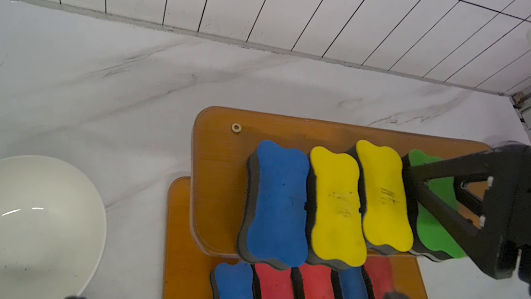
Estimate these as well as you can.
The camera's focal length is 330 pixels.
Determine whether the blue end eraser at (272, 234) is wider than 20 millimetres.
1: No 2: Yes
2
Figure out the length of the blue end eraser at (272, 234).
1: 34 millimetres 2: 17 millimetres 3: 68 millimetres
3
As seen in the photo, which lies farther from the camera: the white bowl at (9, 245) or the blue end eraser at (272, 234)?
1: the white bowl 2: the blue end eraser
1
